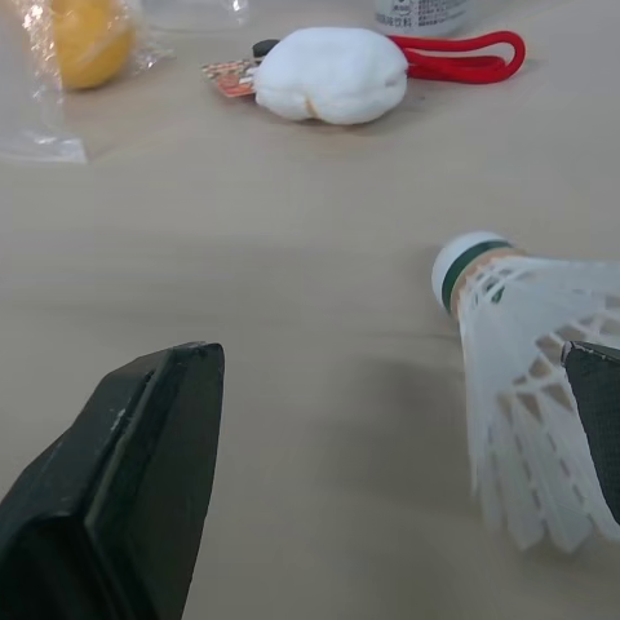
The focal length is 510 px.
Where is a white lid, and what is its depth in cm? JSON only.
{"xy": [475, 239], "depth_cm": 15.7}
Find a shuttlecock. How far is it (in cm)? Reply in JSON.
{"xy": [340, 76], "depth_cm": 22.7}
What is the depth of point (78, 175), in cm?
24.7
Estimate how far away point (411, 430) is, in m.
0.125
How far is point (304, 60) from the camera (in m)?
0.231
